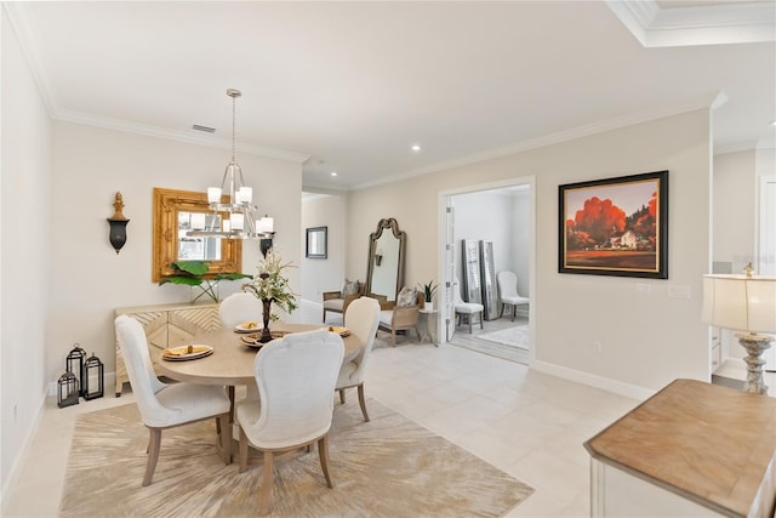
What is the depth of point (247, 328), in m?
3.148
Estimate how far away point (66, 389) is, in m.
3.443
